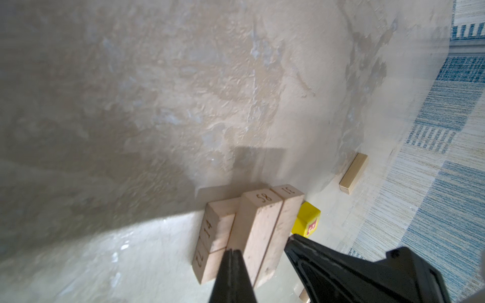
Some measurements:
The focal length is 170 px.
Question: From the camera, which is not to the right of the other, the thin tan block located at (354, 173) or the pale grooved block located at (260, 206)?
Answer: the pale grooved block

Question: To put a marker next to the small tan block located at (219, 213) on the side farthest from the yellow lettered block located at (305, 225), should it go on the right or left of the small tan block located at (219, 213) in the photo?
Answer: left

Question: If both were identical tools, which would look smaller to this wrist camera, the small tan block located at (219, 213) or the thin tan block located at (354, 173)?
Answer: the thin tan block

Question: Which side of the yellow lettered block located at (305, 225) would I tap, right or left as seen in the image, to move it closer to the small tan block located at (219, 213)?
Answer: right

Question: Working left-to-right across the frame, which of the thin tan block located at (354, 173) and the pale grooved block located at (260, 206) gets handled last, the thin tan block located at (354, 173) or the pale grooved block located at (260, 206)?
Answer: the thin tan block

